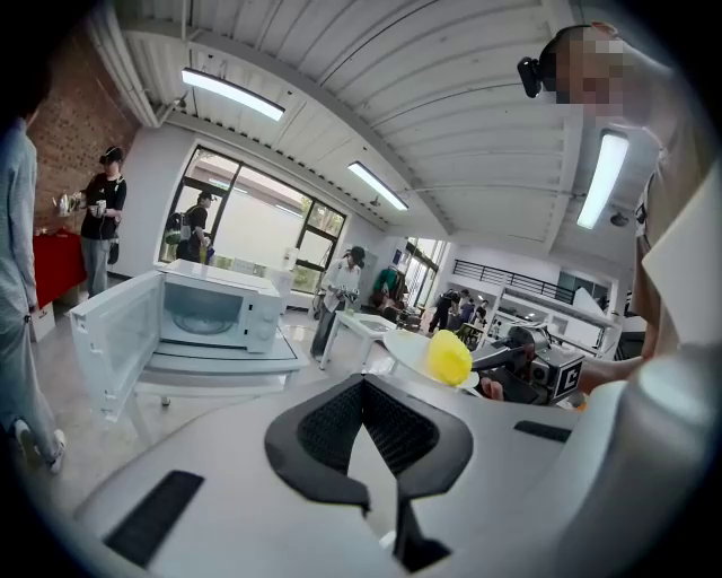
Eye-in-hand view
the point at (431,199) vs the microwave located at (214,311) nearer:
the microwave located at (214,311)
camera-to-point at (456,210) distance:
2.71 metres
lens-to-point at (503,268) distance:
5.67 metres
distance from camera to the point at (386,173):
2.43 metres
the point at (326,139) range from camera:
1.98 metres
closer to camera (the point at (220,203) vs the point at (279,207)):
the point at (220,203)
